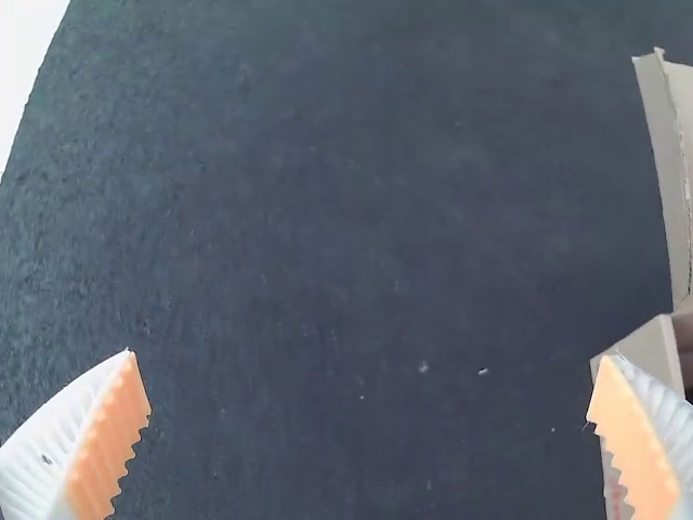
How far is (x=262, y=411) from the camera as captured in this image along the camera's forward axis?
29.8cm

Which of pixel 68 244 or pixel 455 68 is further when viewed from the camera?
pixel 455 68

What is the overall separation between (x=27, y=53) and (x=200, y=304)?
0.966ft

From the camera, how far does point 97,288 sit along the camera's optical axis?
31.6cm

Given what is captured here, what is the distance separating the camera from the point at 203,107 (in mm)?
371

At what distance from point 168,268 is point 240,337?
0.199ft

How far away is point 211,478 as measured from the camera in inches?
11.09

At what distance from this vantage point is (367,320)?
1.053 feet

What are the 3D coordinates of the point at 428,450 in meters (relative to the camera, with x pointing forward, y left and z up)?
(0.296, -0.028, -0.092)

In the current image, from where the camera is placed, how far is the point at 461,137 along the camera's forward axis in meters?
0.374

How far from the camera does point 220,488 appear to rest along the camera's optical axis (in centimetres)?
28.0

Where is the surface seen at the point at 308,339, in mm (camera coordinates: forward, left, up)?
(315, 35, -37)

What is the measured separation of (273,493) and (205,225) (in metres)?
0.157

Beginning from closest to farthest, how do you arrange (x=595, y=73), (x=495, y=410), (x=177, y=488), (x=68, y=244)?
(x=177, y=488), (x=495, y=410), (x=68, y=244), (x=595, y=73)

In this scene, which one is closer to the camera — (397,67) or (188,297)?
(188,297)

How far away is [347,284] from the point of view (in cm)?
32.8

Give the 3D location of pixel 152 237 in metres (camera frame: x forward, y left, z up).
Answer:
(0.332, 0.131, 0.019)

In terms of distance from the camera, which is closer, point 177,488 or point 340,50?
point 177,488

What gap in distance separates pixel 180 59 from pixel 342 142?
0.143 metres

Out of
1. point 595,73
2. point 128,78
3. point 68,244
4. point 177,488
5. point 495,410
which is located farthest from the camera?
point 595,73

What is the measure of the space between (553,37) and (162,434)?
39.6 cm

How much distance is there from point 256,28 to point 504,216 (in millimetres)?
226

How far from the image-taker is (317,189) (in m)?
0.351
